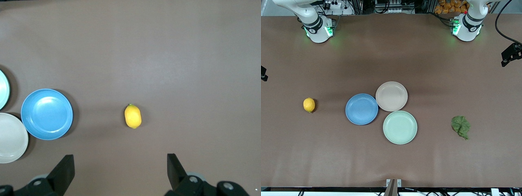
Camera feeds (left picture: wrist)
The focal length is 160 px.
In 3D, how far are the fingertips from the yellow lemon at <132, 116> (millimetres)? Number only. 400
